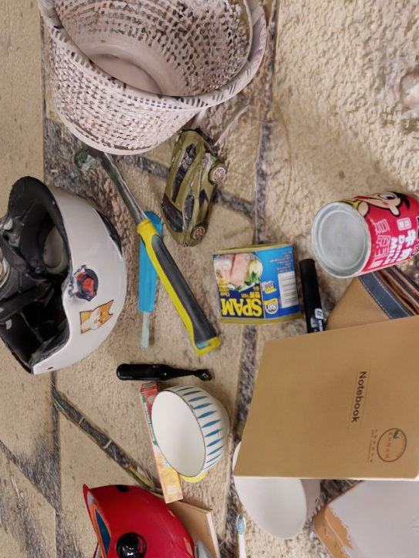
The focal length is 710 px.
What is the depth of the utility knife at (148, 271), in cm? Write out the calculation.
Edge pixels: (153, 212), (141, 347)
Actual size across the line of sight ≈ 18.8 cm
Size in the image = √((153 - 141)² + (347 - 212)²) = 136 px
Distance from the camera = focal length · actual size / size in the image = 710 · 18.8 / 136 = 98.1 cm
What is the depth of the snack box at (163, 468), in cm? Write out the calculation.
Edge pixels: (146, 382), (175, 502)
Actual size across the line of sight ≈ 17.2 cm
Size in the image = √((175 - 146)² + (502 - 382)²) = 123 px
Distance from the camera = focal length · actual size / size in the image = 710 · 17.2 / 123 = 99.3 cm
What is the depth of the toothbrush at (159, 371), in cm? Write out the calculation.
Edge pixels: (116, 372), (211, 373)
Actual size across the line of sight ≈ 13.4 cm
Size in the image = √((211 - 116)² + (373 - 372)²) = 95 px
Distance from the camera = focal length · actual size / size in the image = 710 · 13.4 / 95 = 100.1 cm
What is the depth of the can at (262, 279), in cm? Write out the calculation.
Edge pixels: (217, 290), (297, 279)
Actual size across the line of sight ≈ 8.9 cm
Size in the image = √((297 - 217)² + (290 - 279)²) = 81 px
Distance from the camera = focal length · actual size / size in the image = 710 · 8.9 / 81 = 78.0 cm
